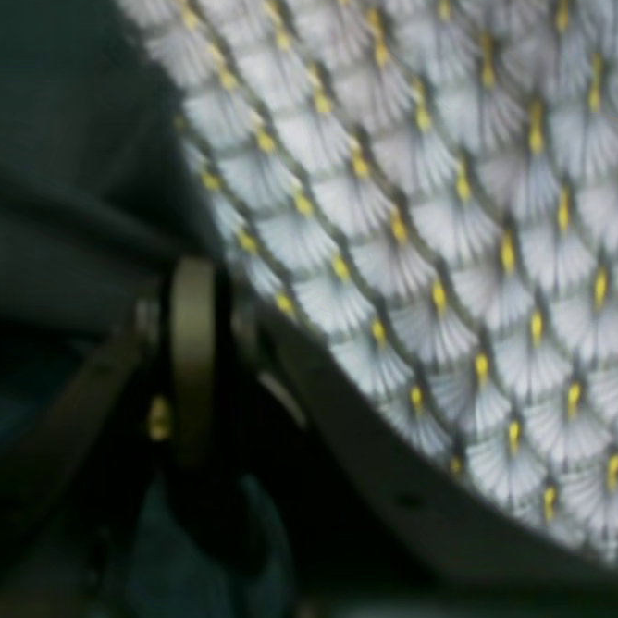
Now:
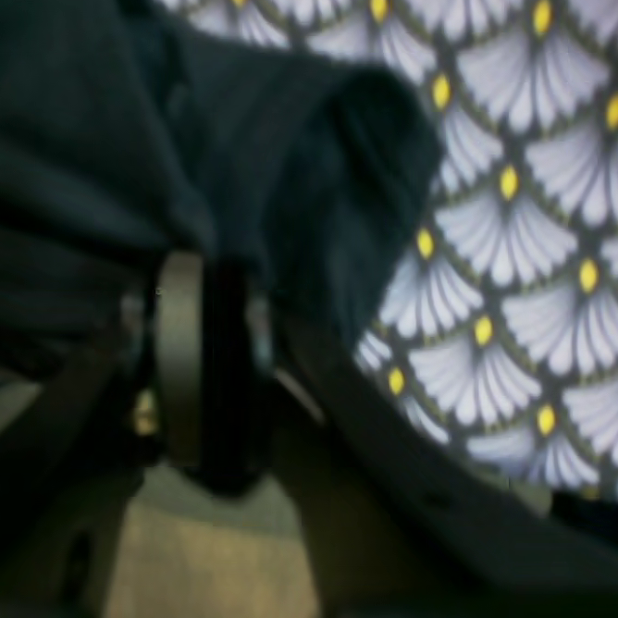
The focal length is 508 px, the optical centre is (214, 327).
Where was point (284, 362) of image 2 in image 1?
on the gripper
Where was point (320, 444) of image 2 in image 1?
on the gripper
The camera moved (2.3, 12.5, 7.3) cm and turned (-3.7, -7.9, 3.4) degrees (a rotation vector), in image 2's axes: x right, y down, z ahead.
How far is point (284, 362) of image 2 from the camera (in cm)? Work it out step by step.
Same point in image 1: it moves with the camera, so can't triangulate
Depth ≈ 8.7 cm
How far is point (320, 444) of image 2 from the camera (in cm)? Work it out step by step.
Same point in image 1: it moves with the camera, so can't triangulate
Depth ≈ 7.3 cm
